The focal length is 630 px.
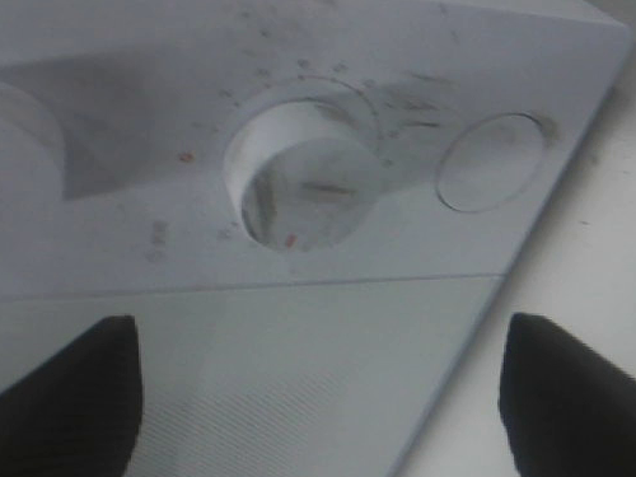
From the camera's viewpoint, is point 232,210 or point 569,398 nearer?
point 569,398

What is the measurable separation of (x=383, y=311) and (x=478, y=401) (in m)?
0.08

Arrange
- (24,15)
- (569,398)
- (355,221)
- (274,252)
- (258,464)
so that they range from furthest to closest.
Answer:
(258,464) → (274,252) → (355,221) → (24,15) → (569,398)

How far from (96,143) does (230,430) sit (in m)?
0.13

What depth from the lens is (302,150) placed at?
0.14 meters

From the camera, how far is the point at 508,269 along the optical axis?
0.749 ft

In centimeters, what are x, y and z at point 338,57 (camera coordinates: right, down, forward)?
(0.5, -4.4, 15.1)

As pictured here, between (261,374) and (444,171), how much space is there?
0.10m

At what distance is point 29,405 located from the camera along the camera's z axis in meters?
0.09

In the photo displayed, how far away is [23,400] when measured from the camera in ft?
0.28

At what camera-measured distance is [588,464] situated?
9.1 cm

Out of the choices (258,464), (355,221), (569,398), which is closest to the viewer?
(569,398)

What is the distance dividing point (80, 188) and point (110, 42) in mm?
38

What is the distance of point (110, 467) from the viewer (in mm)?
108

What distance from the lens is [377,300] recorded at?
0.22 meters

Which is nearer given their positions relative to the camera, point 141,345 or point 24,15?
point 24,15

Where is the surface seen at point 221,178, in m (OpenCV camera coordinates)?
(-0.025, -0.015, 0.163)

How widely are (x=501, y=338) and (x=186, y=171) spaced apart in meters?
0.15

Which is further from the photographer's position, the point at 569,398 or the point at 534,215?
the point at 534,215

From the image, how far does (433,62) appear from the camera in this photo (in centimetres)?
16.0

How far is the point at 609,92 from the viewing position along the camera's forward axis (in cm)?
20.6

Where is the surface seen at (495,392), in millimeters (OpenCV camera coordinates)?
(71, 61, 259)

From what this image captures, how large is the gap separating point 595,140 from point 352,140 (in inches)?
4.15
